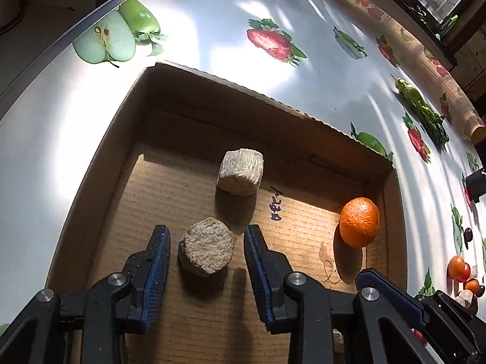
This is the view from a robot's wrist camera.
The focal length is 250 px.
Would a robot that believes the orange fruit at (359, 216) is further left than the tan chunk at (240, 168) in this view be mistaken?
yes
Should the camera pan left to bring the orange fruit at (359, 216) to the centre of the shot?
no
